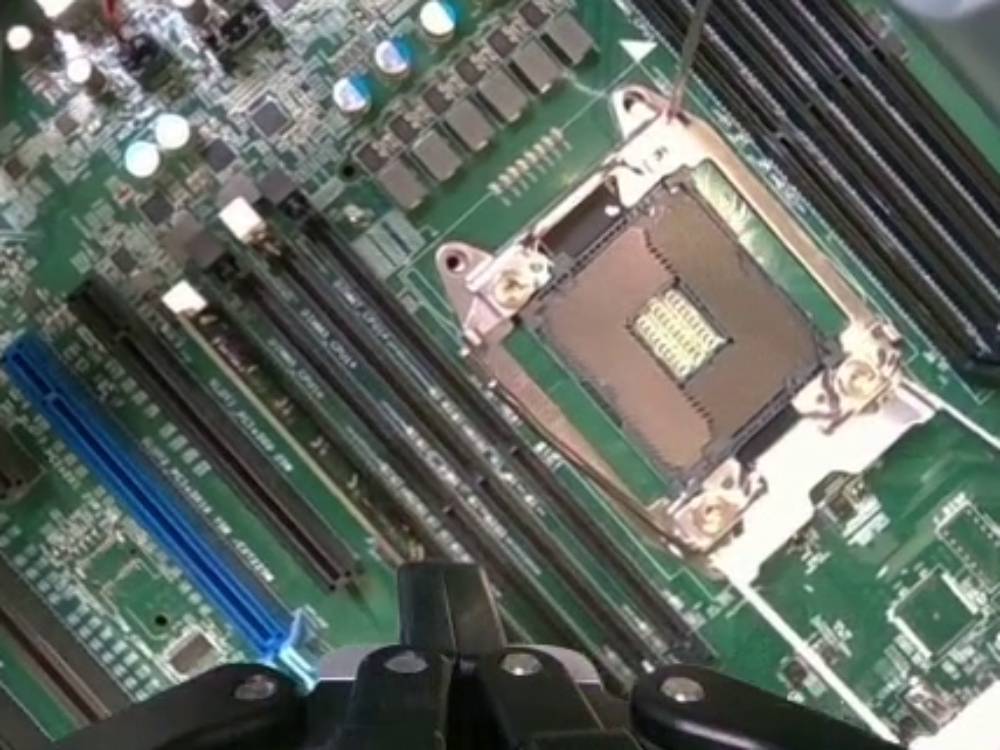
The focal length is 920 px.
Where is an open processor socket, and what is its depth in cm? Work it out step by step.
Position in the image: (669, 330)
Opposite edges: (558, 203), (813, 489)
Size in the image = √((813 − 558)² + (489 − 203)²) = 383 px
Real size ≈ 8.7 cm
Depth = focal length × real size / size in the image = 920 × 8.7 / 383 = 20.9 cm
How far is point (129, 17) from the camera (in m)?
0.216
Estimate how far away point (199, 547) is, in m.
0.205
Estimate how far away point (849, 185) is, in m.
0.218
